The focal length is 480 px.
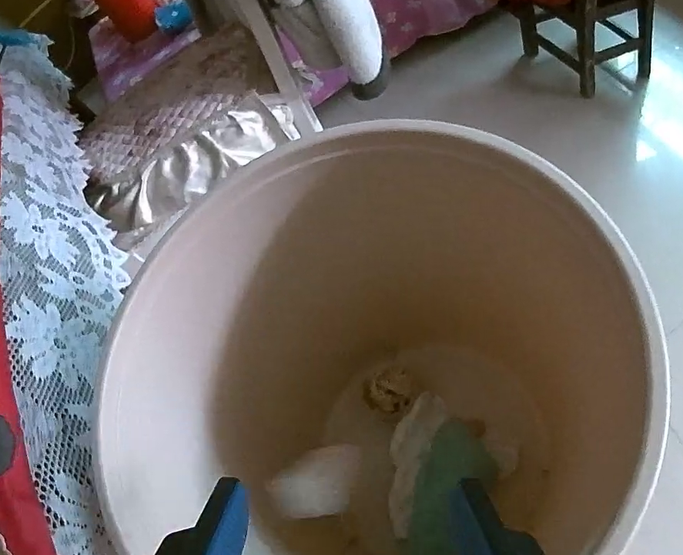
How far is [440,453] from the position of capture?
34.9 centimetres

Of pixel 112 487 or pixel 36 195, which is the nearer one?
pixel 112 487

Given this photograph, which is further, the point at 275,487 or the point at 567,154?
the point at 567,154

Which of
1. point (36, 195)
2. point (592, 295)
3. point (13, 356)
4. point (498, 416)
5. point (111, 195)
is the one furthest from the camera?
point (111, 195)

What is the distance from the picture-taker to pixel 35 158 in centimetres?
49.7

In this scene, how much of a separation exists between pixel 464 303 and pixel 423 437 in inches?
4.52

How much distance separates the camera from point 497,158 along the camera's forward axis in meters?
0.209

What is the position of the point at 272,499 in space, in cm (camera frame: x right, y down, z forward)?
(-5.1, 16.1, 32.0)

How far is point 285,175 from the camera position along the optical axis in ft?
0.850

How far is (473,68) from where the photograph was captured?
1.259 m

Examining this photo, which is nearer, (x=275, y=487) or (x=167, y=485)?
(x=167, y=485)

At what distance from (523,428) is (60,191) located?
1.869 feet

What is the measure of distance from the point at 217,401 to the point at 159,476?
0.261 feet

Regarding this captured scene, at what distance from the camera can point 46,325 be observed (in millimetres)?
314

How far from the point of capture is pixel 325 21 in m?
0.591

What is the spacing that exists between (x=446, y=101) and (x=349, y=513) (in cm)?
113.3

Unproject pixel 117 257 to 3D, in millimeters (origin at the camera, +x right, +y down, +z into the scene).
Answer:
(-268, -33, 529)

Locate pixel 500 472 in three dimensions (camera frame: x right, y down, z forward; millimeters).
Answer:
(127, 150, 339)

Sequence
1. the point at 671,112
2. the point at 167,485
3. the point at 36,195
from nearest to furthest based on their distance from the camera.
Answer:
1. the point at 167,485
2. the point at 36,195
3. the point at 671,112

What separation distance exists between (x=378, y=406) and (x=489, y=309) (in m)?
0.131

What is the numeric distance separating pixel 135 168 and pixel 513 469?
0.714 metres

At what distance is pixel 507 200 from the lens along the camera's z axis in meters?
0.221

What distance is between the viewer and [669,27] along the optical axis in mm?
1166
